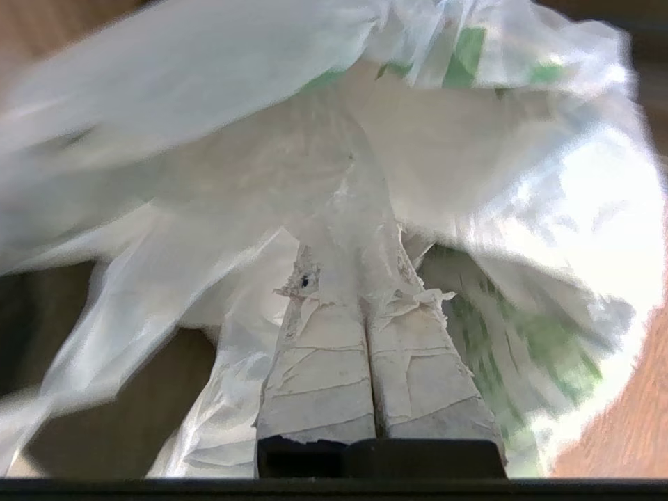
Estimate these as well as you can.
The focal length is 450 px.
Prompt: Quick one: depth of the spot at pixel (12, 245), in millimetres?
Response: 382 mm

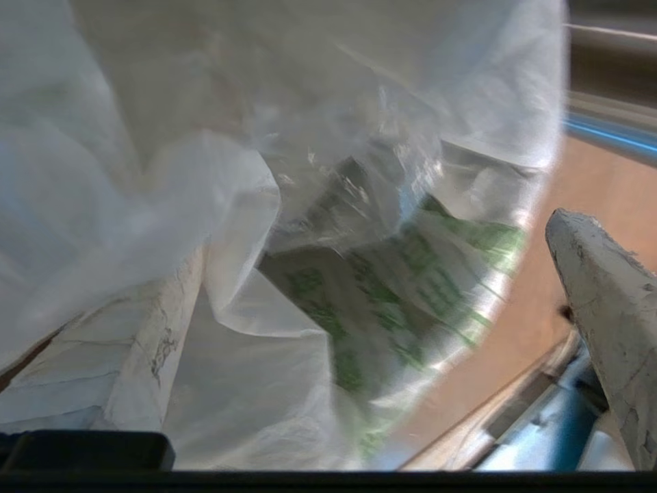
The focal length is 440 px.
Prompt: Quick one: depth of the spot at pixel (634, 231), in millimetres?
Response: 978 mm

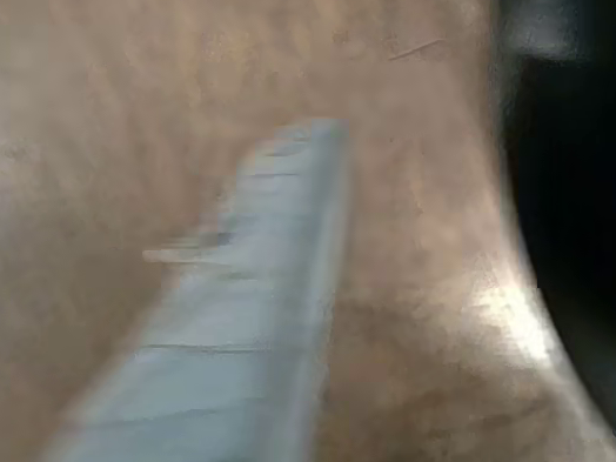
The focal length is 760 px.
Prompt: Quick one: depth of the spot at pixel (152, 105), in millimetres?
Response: 444 mm

